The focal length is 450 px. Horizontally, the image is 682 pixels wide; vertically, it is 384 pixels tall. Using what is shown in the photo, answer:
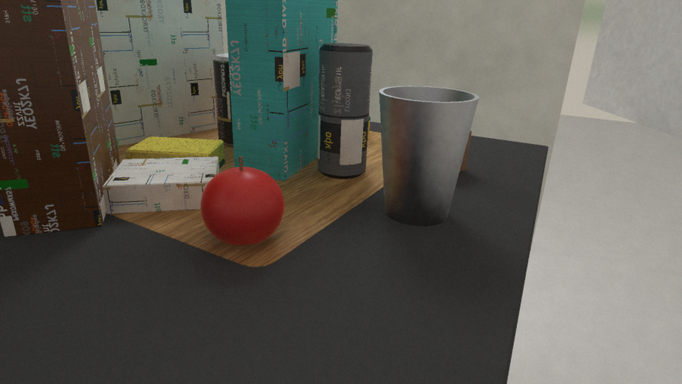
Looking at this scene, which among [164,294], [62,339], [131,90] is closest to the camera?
[62,339]

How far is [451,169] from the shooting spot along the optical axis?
1.171 feet

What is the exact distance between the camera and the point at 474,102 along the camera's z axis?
0.34 metres

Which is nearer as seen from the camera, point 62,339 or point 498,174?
point 62,339

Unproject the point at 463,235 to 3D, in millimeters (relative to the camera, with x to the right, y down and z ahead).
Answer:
(99, 35, 361)

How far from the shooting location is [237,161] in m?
0.47

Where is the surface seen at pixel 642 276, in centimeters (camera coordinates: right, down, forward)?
(110.3, 30.7, 163.3)

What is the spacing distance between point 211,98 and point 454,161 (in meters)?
0.41

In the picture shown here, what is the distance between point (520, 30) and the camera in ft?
2.67

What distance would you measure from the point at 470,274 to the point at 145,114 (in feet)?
1.49

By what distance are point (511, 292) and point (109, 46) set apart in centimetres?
49.8

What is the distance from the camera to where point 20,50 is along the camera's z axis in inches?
11.56

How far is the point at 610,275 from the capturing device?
163.0cm

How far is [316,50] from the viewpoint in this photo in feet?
1.59

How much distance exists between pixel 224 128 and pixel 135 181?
7.84 inches

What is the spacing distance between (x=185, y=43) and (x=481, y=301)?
49.5 centimetres

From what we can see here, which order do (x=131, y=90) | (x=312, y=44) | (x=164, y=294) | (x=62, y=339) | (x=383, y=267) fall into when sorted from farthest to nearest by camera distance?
(x=131, y=90) > (x=312, y=44) > (x=383, y=267) > (x=164, y=294) > (x=62, y=339)

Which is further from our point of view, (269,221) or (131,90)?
(131,90)

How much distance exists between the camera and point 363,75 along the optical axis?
436 mm

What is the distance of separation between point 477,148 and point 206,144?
1.152 ft

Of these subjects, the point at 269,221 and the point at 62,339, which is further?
the point at 269,221

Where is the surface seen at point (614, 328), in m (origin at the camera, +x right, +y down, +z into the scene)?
(0.824, 0.412, 1.346)

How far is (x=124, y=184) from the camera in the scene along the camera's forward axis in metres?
0.37
